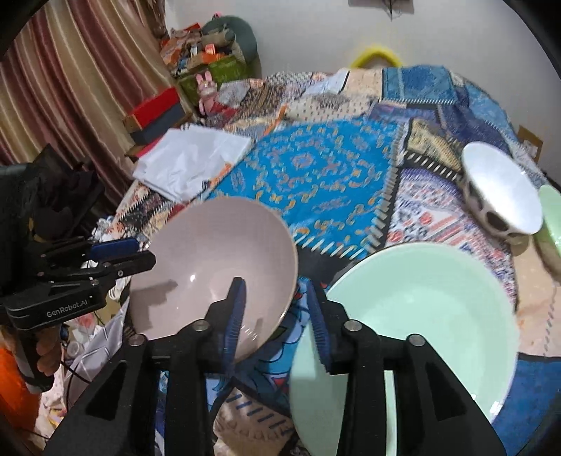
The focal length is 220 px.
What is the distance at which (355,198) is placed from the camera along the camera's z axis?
0.23 metres

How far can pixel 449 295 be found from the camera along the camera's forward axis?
0.13m

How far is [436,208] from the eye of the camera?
181 millimetres

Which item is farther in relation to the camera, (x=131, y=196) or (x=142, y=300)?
(x=131, y=196)

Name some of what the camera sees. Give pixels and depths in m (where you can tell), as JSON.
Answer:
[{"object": "spotted bowl", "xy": [501, 196]}, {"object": "green plate", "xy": [420, 315], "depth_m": 0.131}]

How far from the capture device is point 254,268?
194mm

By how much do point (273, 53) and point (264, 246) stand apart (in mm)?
1714

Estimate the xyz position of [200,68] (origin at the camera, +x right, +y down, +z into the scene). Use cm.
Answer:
(-50.6, -111.8, 110.0)

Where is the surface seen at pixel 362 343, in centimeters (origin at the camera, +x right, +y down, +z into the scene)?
(3.1, 3.9, 6.6)

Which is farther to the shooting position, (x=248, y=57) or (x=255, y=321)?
(x=248, y=57)

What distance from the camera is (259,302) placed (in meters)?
0.18

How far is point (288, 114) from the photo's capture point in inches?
20.49

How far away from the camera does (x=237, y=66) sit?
121.7 centimetres

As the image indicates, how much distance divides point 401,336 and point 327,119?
0.53 meters

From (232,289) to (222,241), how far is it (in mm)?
112

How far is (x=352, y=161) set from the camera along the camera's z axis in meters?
0.27

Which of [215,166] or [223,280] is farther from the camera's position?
[215,166]

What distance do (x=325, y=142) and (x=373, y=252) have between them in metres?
0.20
